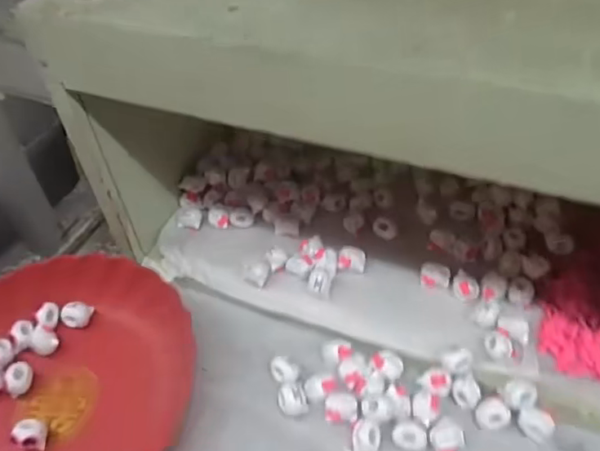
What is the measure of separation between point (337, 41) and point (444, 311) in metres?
0.29

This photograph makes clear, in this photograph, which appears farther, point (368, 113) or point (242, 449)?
point (242, 449)

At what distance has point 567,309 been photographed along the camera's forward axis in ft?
1.57

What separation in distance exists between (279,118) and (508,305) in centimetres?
28.6

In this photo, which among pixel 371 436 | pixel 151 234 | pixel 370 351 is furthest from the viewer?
pixel 151 234

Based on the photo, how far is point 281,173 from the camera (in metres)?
0.62

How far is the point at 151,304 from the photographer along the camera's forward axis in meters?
0.52

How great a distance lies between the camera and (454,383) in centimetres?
45.5

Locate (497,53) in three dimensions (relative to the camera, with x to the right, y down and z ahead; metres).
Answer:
(0.106, -0.093, 0.292)

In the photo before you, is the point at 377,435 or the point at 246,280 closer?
the point at 377,435

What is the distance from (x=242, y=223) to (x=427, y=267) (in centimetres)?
19.3

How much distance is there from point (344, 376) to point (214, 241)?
0.19 metres

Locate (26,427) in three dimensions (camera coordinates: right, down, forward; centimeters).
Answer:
(-21.4, 15.7, 45.6)

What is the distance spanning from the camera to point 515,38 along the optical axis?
0.972 feet

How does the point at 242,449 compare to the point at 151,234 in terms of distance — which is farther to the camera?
the point at 151,234

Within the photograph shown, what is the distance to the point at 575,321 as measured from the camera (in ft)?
1.55

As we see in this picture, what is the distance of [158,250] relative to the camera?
0.57 m

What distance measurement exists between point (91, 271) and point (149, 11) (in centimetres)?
28.9

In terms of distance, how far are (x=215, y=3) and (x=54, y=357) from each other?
0.35m

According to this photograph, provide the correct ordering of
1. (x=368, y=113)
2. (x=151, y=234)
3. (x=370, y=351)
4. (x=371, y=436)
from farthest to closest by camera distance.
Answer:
(x=151, y=234), (x=370, y=351), (x=371, y=436), (x=368, y=113)

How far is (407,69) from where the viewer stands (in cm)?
29.9

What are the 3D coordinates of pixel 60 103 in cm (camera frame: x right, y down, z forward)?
(-18.8, -9.6, 43.2)

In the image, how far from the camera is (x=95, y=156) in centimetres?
47.3
